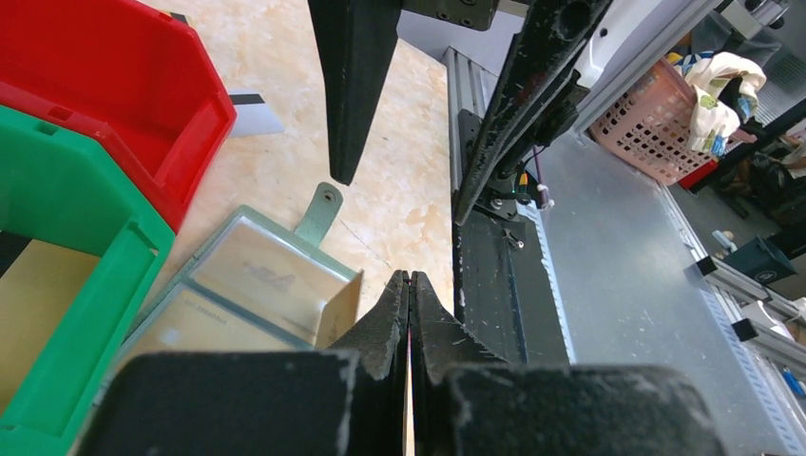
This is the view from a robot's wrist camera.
**Can you confirm the red bin @ (107, 71) lies to the right of the end effector? Return a boolean.**
False

**Need to know: does aligning with the green bin @ (74, 204) require a leftward move of the jaws? Return a boolean.**
True

**Say the depth of the green bin @ (74, 204). (in cm)**
19

**How far does the red bin @ (107, 71) lie from the point of view of this shot (cm)?**
26

